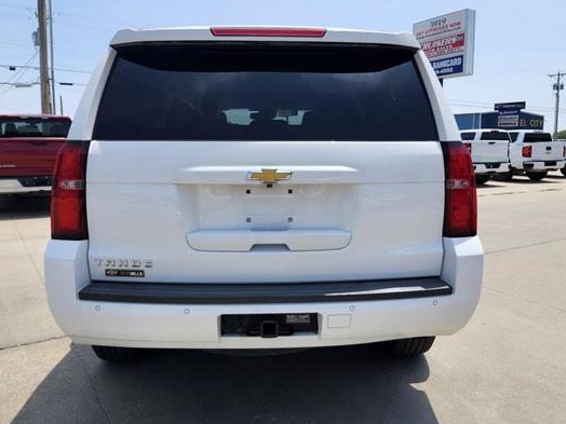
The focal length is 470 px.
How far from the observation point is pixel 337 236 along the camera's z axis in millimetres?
2304

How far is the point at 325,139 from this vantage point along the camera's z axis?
2.31m

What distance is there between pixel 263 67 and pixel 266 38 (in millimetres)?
148

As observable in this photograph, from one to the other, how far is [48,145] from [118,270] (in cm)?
801

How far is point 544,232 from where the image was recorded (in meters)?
8.34

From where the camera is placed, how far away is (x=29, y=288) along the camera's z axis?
15.9 ft

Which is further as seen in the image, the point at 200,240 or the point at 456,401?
the point at 456,401

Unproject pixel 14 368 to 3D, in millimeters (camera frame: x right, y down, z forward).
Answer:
(-1836, 1070, 3191)

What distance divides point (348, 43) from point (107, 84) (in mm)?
1265

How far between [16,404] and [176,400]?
94 centimetres

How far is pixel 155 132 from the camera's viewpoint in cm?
228

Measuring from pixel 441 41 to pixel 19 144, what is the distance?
50.7 feet

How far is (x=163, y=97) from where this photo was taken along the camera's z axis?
91.7 inches

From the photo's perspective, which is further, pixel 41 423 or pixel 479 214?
pixel 479 214

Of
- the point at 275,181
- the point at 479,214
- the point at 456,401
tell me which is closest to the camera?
the point at 275,181

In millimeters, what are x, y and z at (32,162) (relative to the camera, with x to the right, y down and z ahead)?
(-4879, -972, 9027)

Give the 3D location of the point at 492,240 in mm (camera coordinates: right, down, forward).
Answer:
(3439, 460, 7691)

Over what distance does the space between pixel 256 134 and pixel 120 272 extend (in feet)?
3.11

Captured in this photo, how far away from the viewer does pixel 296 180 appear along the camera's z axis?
87.8 inches

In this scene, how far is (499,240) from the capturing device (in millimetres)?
7696

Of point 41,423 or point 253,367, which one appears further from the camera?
point 253,367

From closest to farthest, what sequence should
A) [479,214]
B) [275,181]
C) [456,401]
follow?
1. [275,181]
2. [456,401]
3. [479,214]

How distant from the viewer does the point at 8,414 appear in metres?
2.66
